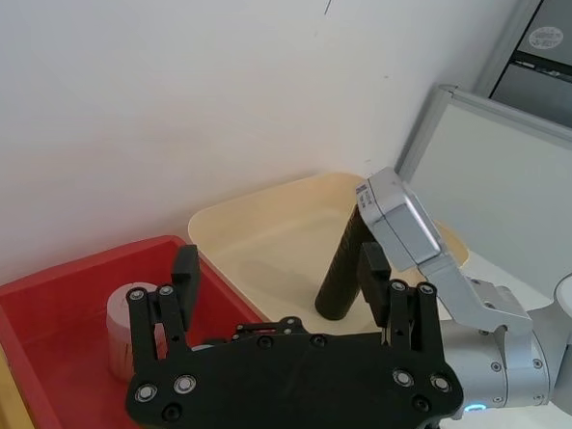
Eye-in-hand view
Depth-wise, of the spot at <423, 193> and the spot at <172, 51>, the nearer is the spot at <172, 51>.
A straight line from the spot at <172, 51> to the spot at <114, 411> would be 32.7cm long.
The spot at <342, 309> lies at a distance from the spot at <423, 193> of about 53.3cm.
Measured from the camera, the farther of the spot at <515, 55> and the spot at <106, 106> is the spot at <515, 55>.
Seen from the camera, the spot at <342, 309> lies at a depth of 45.8cm.
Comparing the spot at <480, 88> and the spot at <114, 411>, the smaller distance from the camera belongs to the spot at <114, 411>.
